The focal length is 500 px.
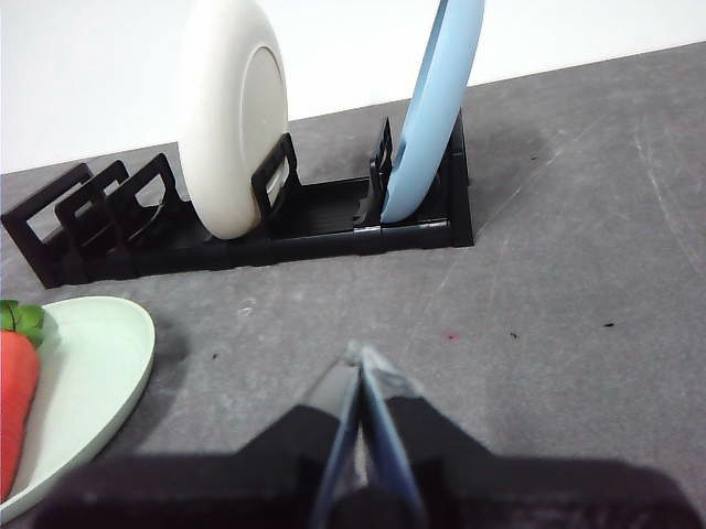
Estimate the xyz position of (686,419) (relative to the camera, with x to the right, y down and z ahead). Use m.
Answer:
(0.147, 0.071, 0.226)

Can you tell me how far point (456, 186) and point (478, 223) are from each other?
0.047m

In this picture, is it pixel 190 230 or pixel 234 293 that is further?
pixel 190 230

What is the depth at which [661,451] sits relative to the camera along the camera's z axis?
0.711 ft

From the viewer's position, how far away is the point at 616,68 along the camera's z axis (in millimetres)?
643

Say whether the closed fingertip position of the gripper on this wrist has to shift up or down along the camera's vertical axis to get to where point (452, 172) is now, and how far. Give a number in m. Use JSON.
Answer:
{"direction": "up", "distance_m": 0.093}

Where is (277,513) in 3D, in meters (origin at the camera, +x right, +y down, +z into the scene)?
(-0.009, 0.027, 0.053)

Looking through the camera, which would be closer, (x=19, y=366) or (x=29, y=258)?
(x=19, y=366)

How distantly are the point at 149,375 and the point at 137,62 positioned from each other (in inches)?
23.04

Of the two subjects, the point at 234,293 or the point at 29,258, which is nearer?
the point at 234,293

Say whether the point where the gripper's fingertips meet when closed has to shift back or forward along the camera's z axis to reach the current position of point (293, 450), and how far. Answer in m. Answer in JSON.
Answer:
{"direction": "back", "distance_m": 0.054}

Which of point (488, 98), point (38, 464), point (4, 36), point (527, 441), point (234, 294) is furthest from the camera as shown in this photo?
point (4, 36)

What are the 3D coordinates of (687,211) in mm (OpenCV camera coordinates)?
(232, -37, 356)

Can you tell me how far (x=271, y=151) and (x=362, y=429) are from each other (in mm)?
355

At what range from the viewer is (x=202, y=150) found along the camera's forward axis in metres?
0.333

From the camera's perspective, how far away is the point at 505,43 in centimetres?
68.8

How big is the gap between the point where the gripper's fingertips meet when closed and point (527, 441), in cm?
14.0

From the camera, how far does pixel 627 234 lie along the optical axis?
0.350 metres

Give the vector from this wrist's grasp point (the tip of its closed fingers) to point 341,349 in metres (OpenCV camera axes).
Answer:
(-0.013, 0.030, 0.182)

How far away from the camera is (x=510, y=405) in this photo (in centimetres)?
25.4

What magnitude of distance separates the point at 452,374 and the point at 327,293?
0.409 ft

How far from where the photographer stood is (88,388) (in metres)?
0.334

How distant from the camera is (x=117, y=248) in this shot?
1.485 ft

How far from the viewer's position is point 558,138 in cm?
50.6

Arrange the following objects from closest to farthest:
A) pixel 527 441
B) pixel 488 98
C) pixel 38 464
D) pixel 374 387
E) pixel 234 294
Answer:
pixel 374 387 < pixel 527 441 < pixel 38 464 < pixel 234 294 < pixel 488 98

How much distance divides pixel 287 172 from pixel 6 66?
1.931 ft

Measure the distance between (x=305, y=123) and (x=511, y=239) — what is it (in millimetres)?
455
